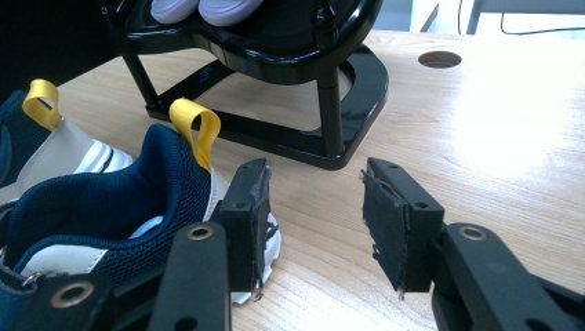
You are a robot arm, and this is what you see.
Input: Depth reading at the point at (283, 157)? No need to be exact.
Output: 28 cm
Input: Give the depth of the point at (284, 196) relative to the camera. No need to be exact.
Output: 24 cm
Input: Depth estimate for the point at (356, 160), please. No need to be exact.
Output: 26 cm
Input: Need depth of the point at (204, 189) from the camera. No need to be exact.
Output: 15 cm
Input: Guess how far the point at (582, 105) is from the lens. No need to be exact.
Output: 27 cm
